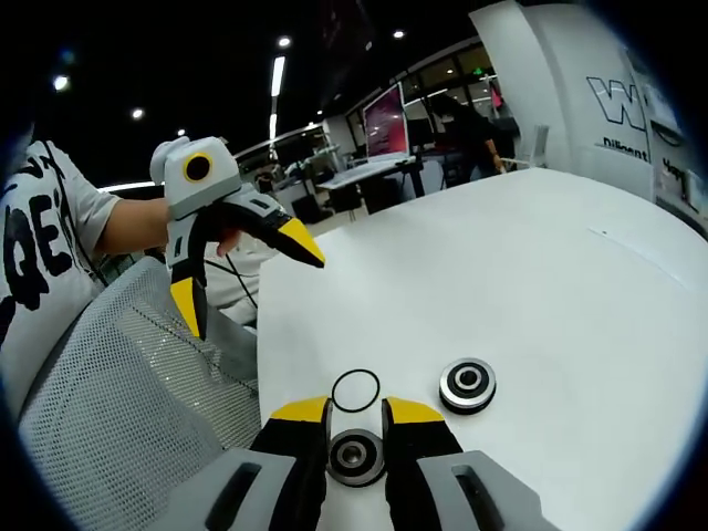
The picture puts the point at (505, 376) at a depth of 0.149 metres.
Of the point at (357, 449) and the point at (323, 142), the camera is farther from the point at (323, 142).
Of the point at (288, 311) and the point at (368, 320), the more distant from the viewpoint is the point at (288, 311).
